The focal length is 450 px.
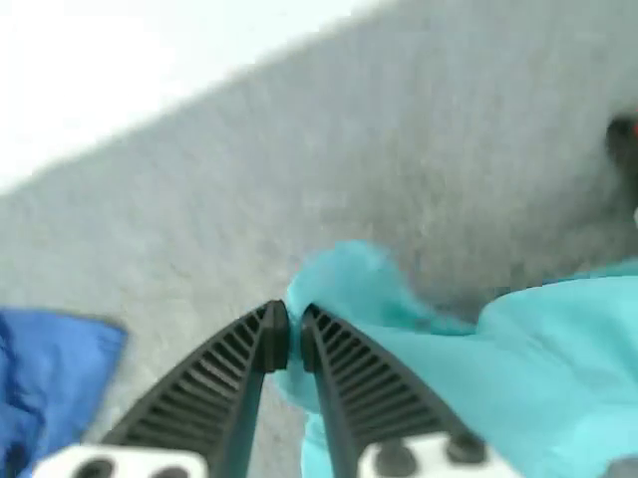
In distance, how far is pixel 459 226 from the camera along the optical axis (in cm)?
36.9

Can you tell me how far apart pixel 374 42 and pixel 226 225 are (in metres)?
0.233

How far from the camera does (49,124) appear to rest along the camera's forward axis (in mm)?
408

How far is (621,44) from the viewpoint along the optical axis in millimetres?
413

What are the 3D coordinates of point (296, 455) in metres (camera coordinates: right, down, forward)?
(-0.015, 0.153, 0.323)

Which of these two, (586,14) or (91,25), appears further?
(586,14)

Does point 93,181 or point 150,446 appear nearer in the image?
point 150,446

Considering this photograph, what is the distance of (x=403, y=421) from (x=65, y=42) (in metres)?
0.391

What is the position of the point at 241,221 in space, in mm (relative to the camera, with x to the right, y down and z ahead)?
(-66, -17, 393)

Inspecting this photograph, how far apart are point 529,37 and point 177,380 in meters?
0.460

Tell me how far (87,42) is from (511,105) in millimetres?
362

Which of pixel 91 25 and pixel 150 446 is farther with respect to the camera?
pixel 91 25

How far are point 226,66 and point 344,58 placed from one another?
0.115 meters

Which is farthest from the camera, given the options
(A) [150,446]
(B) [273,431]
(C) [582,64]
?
(C) [582,64]

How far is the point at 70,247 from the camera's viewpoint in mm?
404

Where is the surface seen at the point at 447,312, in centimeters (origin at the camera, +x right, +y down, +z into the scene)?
(9.9, 5.5, 34.6)

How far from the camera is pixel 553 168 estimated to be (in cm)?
37.7

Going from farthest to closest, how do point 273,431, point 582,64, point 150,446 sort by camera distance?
point 582,64 > point 273,431 > point 150,446

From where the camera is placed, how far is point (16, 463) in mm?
321

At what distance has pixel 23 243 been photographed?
0.411 m

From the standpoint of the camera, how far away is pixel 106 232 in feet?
1.327

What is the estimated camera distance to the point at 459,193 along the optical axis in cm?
37.9

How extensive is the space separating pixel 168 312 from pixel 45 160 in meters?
0.205
